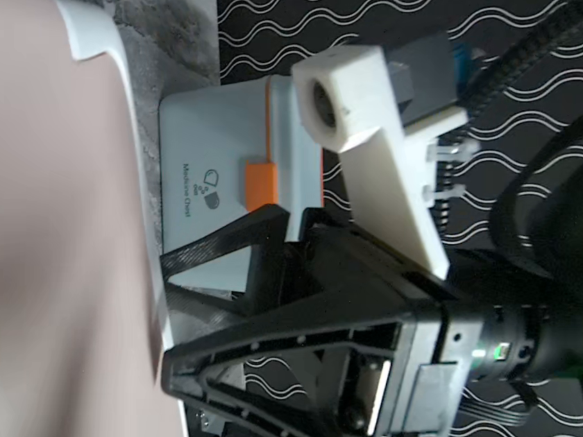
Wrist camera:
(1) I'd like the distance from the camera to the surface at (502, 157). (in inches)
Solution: 26.9 in.
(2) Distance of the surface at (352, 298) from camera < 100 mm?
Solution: No.
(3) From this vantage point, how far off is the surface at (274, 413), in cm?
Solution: 18.4 cm.
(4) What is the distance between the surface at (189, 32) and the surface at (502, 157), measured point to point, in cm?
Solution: 41.8 cm.
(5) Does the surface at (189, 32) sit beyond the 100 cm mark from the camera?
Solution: No.
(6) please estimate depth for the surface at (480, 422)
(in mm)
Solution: 722 mm.
